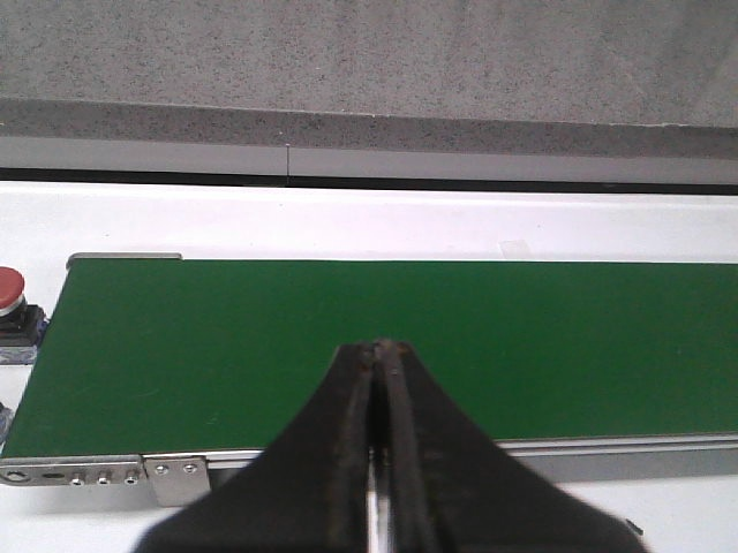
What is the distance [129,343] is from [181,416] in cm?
6.6

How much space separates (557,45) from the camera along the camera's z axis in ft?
2.153

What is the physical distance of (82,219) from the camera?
1.733ft

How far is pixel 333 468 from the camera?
67mm

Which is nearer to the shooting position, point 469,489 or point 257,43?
point 469,489

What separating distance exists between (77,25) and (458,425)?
648 millimetres

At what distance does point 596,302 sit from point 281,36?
42.1 centimetres

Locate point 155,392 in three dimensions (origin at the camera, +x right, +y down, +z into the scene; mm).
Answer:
(-131, 85, 348)

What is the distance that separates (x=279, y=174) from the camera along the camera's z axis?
23.19 inches

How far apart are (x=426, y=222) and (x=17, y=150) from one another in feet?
1.290

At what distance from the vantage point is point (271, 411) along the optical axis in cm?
34.7

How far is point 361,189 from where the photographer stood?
23.85 inches

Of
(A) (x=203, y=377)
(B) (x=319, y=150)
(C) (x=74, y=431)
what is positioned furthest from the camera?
(B) (x=319, y=150)

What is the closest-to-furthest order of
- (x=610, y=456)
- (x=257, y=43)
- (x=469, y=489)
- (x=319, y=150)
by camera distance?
(x=469, y=489) → (x=610, y=456) → (x=319, y=150) → (x=257, y=43)

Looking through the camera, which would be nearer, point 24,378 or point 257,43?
point 24,378

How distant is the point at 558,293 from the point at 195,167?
1.200 feet

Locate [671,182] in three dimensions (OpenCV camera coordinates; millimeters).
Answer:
(336, -79, 639)

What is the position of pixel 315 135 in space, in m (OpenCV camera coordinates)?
(-0.053, -0.113, 0.546)

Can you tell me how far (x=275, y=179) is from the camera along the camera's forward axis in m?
0.593

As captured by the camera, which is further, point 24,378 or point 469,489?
point 24,378

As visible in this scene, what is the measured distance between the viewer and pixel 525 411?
0.365 meters

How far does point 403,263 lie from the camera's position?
44.3cm
